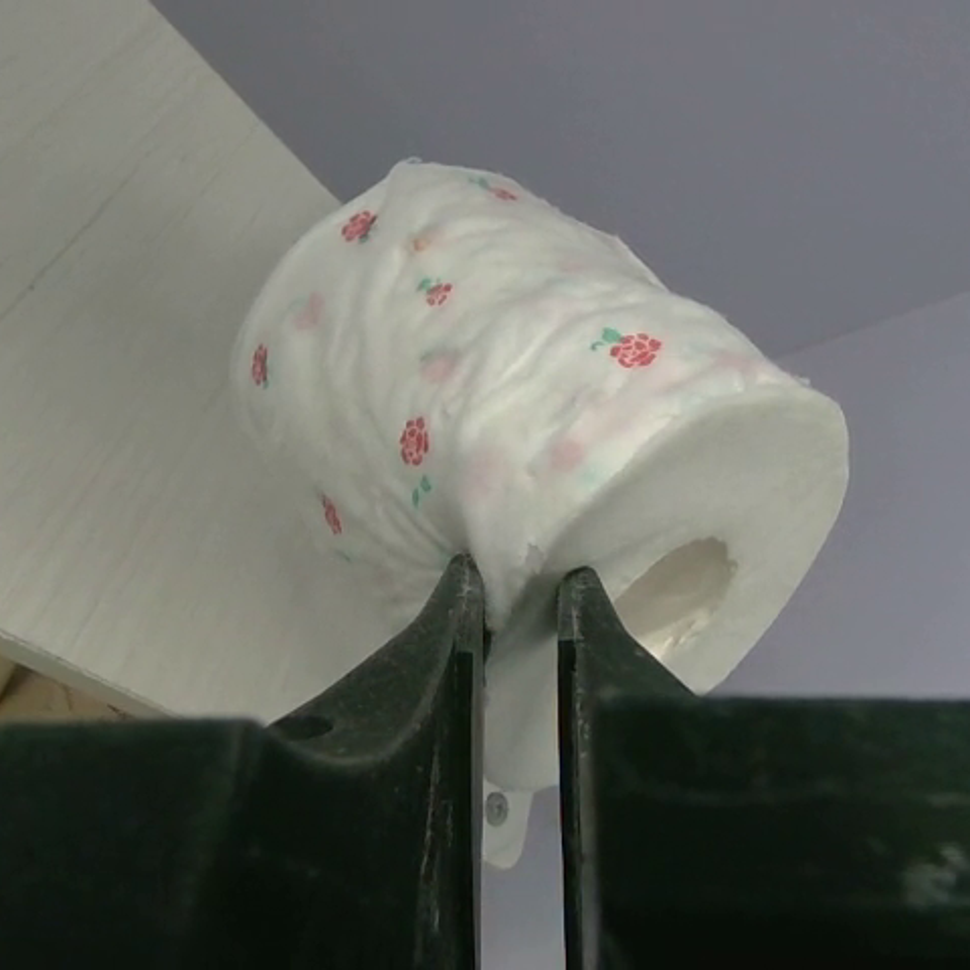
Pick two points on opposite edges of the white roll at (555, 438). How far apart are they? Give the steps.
Real span ≈ 14.5 cm
Opposite edges: (380, 182), (721, 680)
Span in pixels = √((721 − 380)² + (680 − 182)²) = 604 px
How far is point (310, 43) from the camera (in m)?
0.40
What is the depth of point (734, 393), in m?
0.13
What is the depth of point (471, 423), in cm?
13.6
